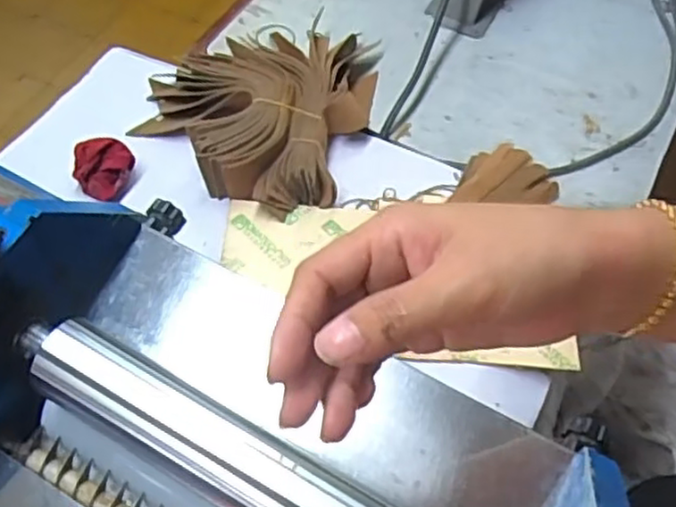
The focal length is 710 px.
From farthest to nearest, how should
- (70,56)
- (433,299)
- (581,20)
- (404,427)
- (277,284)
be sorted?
(70,56) → (581,20) → (277,284) → (404,427) → (433,299)

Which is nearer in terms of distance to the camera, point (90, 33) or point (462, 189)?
point (462, 189)

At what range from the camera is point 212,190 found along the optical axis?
68.5 cm

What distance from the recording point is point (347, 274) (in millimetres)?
267

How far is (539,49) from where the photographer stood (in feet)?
2.78

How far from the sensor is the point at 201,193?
0.69 metres

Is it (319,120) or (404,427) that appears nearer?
(404,427)

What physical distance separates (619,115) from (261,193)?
1.341 ft

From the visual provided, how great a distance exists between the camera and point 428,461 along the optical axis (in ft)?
1.41

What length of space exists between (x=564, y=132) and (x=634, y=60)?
16.6cm

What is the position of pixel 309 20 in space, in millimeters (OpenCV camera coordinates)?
(-34, -277, 839)

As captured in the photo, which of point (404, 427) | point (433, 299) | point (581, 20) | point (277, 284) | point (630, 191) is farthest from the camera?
point (581, 20)

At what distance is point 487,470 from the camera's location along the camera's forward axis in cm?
43.0

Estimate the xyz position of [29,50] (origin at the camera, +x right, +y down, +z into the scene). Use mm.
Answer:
(-777, -511, 1740)

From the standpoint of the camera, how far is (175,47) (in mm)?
1956

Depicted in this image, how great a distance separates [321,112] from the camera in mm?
693

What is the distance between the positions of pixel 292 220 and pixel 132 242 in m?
0.20

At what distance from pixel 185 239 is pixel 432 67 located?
1.162 feet

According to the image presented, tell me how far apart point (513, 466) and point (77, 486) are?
26.8 centimetres

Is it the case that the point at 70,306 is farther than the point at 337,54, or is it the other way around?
the point at 337,54

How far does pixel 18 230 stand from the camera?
389mm

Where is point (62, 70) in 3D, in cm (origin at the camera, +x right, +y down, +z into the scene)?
(-69.7, -46.3, 175.9)

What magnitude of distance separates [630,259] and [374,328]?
0.10m
